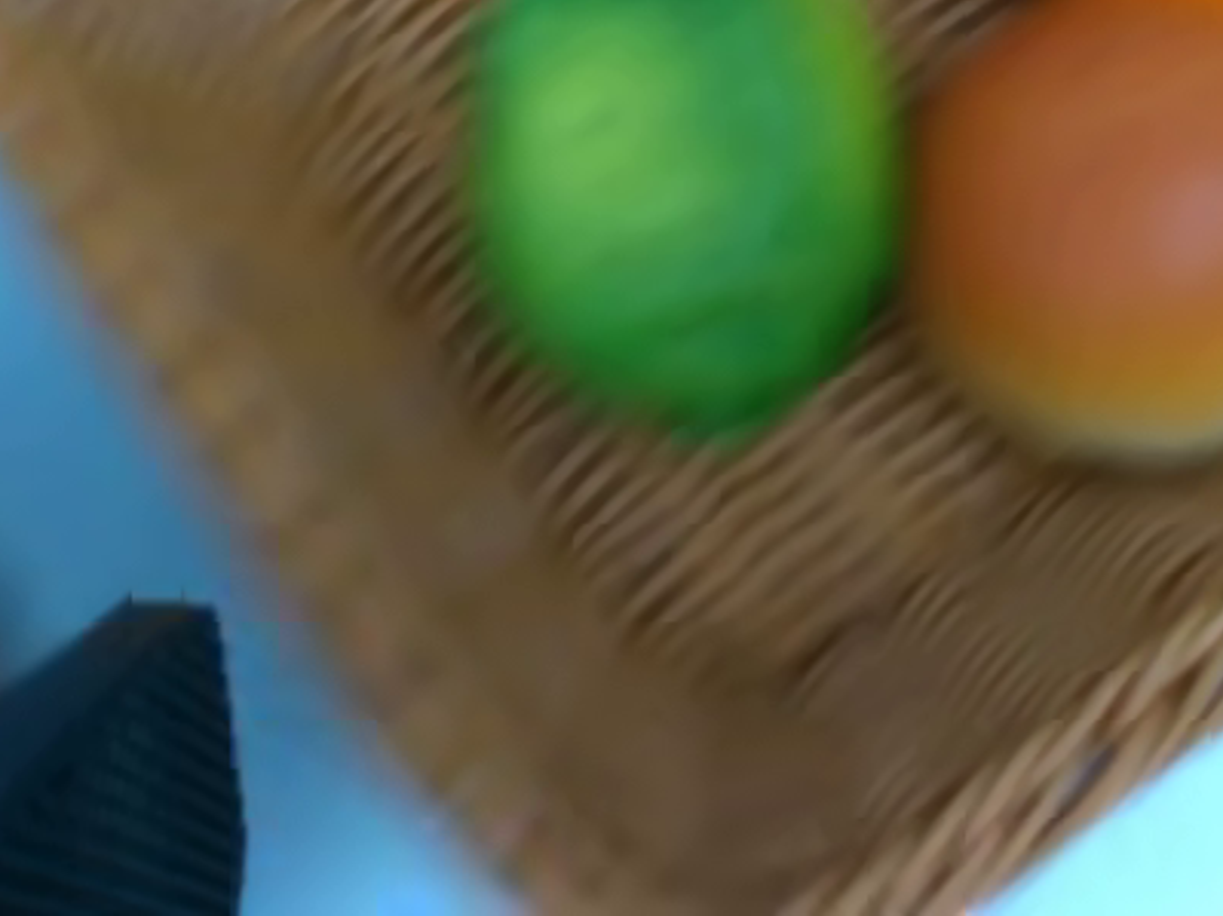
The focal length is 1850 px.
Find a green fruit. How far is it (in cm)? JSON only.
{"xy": [681, 145], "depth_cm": 24.9}
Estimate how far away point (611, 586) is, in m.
0.285
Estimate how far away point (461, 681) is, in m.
0.239
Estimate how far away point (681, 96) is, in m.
0.251
